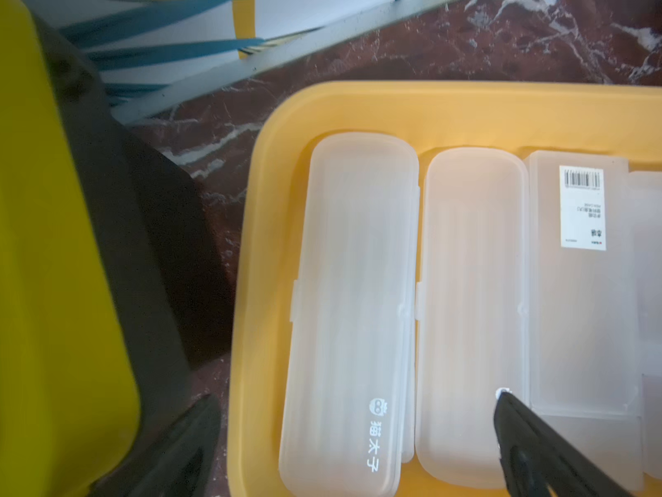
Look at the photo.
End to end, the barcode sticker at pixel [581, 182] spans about fifty-five millimetres.
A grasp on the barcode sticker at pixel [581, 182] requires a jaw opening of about thirty-two millimetres.
